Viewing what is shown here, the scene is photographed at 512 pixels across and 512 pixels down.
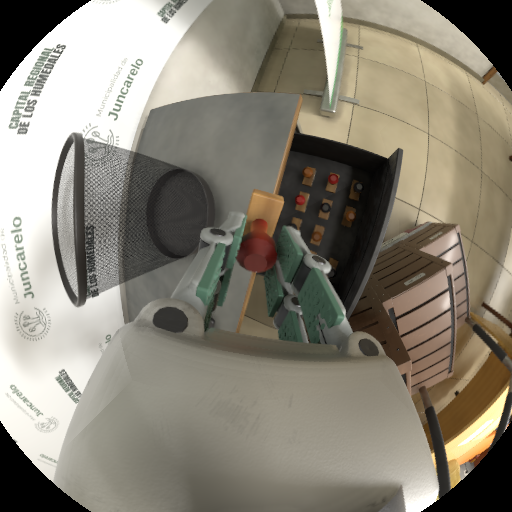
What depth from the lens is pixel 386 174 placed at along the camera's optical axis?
32.4 centimetres

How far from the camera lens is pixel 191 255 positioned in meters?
0.427

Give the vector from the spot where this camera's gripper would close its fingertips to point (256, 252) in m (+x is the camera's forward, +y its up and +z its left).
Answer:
(-0.009, 0.005, 0.000)

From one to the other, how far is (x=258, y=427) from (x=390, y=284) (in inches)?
23.39

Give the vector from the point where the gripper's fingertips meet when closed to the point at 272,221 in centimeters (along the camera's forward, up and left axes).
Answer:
(3.9, 3.5, -1.5)

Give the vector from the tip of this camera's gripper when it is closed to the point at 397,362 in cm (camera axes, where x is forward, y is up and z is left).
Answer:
(7.2, -17.1, -23.1)

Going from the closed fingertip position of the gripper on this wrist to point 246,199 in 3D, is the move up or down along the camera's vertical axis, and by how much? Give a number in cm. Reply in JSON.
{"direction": "up", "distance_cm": 11.5}

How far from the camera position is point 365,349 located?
0.043m

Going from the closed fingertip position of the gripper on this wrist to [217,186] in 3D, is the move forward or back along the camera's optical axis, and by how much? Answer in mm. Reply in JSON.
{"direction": "forward", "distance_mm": 239}

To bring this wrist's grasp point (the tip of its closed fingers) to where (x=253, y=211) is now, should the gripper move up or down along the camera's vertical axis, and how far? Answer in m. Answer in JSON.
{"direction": "up", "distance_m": 0.043}

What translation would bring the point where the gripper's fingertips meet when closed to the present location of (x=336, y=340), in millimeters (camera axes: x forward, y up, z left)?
(-75, -26, -28)

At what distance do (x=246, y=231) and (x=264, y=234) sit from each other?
5.0 cm

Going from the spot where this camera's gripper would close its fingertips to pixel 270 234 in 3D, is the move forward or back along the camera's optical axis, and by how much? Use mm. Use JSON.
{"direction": "forward", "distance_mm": 47}

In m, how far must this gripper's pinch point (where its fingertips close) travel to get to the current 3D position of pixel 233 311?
0.315

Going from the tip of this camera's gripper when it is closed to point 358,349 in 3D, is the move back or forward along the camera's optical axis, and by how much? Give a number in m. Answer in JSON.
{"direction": "back", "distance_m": 0.086}

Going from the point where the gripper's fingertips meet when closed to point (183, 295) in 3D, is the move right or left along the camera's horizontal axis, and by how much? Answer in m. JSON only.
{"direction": "left", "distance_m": 0.022}

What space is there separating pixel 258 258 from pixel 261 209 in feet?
0.195

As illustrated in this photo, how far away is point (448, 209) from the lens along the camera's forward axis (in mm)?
658

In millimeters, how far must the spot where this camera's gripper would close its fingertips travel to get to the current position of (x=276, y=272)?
18

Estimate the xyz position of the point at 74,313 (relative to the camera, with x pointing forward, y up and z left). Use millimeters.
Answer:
(390, -199, 630)
